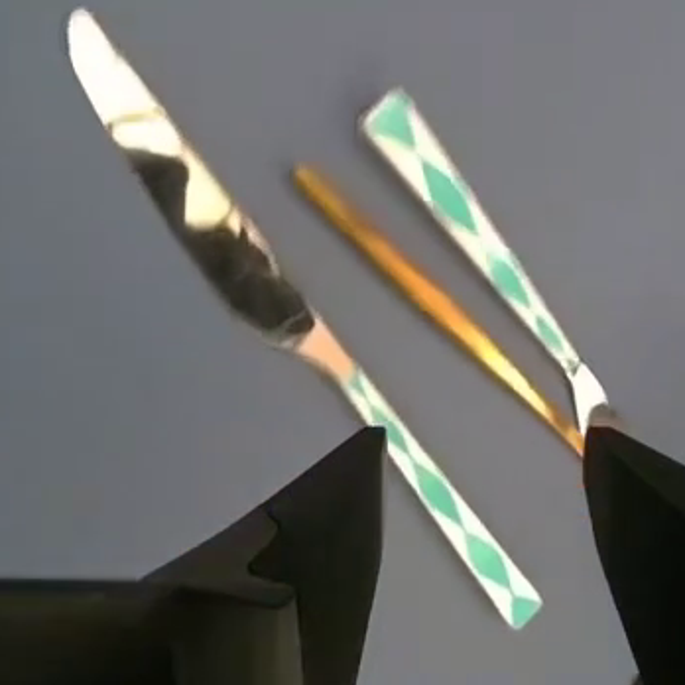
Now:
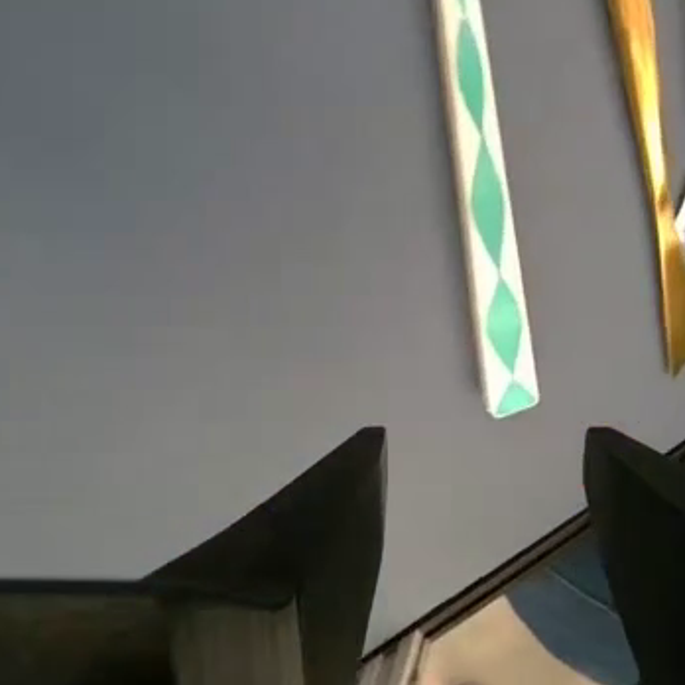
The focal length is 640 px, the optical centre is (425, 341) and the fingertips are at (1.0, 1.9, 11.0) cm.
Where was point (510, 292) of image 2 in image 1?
[477, 537]
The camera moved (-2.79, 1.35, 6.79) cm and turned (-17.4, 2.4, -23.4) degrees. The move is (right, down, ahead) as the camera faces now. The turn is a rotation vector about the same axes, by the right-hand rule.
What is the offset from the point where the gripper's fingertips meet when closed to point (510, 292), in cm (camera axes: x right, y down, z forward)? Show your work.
In image 1: (477, 537)
Lens distortion: small
Without the rotation = (477, 537) rotated by (17.4, -2.4, 23.4) degrees = (409, 341)
Disparity in x = 409 − 510 = -101 px
Pixels from centre = 409 − 425 = -16 px
Depth = (focal length × move right − pixels from centre × move ahead) ÷ disparity = (640 × (-2.79) − (-16) × 6.79) ÷ (-101) = (-1785.6 − (-108.64)) ÷ (-101) = -1676.96 ÷ (-101) = 16.6 cm
Right of the camera = (x − centre x) × depth ÷ focal length = (510 − 425) × 16.6 ÷ 640 = 2.2 cm
Down from the camera = (y − centre y) × depth ÷ focal length = (292 − 341) × 16.6 ÷ 640 = -1.3 cm
From the fingertips = (right, down, depth) − fingertips = (2.2, -1.3, 16.6) − (1.0, 1.9, 11.0) = (1.2, -3.2, 5.6) cm
Would closing now pinch that exact spot? no
